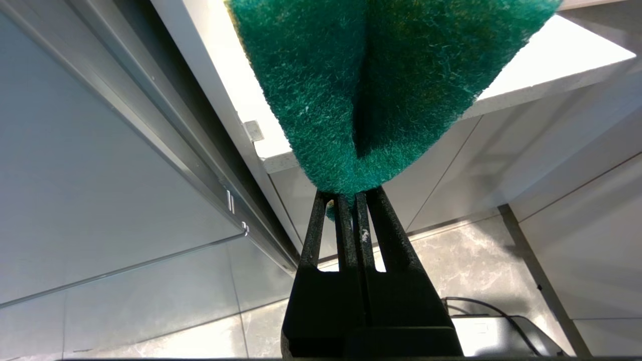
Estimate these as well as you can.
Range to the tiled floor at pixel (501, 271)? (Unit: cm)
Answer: 105.8 cm
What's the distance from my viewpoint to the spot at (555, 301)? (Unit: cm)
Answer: 97.7 cm
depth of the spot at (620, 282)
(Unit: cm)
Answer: 75.6 cm
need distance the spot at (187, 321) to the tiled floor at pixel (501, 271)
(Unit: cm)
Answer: 99.0 cm
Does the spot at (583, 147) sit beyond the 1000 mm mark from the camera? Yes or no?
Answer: no
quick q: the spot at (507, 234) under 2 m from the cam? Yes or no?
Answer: yes
